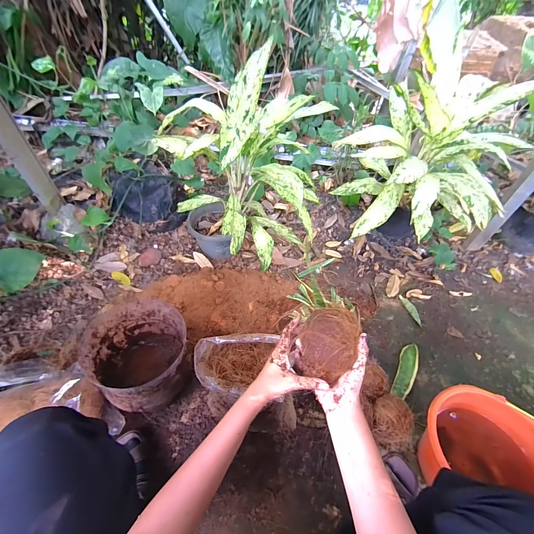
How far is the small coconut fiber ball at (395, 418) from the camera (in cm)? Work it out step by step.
Opposite edges: (393, 394), (393, 450)
Actual size ≈ 15.6 cm
Size in the image = 450 - 394 = 56 px
Focal length ≈ 270 px
Distance = focal length × actual size / size in the image = 270 × 15.6 / 56 = 75.2 cm
